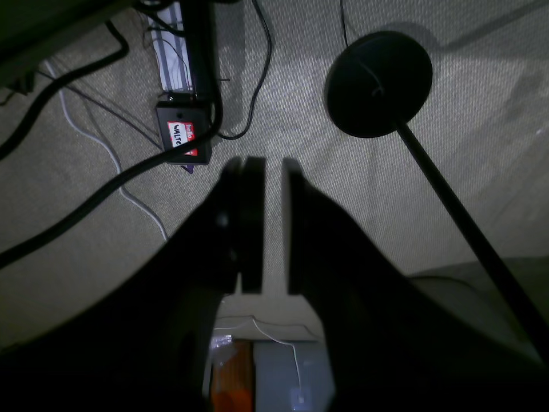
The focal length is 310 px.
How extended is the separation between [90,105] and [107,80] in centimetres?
7.4

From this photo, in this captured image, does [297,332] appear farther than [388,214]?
Yes

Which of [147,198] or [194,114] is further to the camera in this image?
[147,198]

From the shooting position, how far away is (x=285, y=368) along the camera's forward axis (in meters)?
1.34

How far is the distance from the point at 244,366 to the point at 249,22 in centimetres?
124.5

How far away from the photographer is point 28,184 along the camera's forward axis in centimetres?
78.1

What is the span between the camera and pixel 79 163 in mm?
748

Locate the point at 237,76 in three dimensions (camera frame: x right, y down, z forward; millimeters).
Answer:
(-76, -261, 631)

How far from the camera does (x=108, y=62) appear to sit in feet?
1.98

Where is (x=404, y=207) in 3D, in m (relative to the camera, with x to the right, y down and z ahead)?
(0.358, 0.004, 0.876)

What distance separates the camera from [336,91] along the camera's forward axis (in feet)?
2.11

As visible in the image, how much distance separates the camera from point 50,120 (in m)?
0.68

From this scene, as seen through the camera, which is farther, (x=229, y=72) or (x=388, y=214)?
(x=388, y=214)

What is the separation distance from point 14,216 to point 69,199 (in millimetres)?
181

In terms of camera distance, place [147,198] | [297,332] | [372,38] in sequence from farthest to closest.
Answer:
[297,332], [147,198], [372,38]

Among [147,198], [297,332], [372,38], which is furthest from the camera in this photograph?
[297,332]

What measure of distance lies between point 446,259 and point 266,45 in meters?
0.86

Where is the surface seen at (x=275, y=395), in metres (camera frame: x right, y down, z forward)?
(0.005, 0.777, 1.280)

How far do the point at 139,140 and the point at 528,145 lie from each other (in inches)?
36.16

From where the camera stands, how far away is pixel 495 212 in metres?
0.89

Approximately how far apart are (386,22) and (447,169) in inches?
15.53

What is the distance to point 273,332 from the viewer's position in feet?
4.22

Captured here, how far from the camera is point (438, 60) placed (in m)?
0.62
